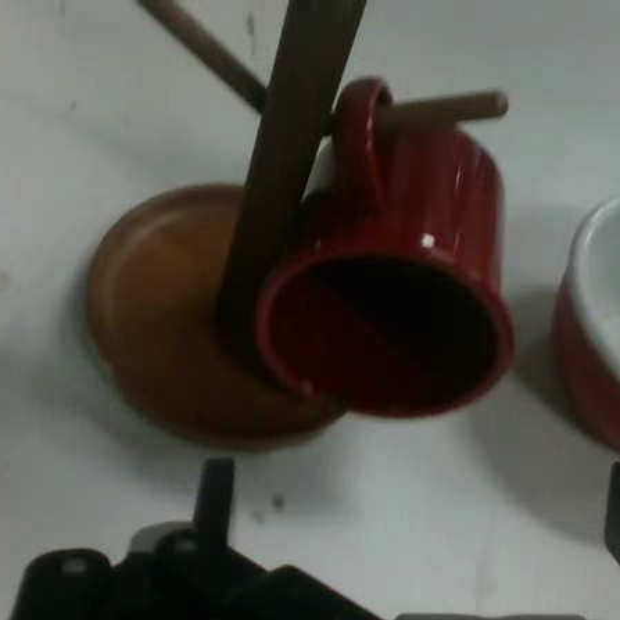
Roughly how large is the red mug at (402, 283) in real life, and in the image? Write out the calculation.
Real size: about 12.4 cm
Edges: (351, 410), (464, 134)
Apparent size = sqrt((464 - 351)^2 + (410 - 134)^2) = 298 px
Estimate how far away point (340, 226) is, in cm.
31.0
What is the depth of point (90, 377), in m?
0.393
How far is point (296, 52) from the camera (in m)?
0.277
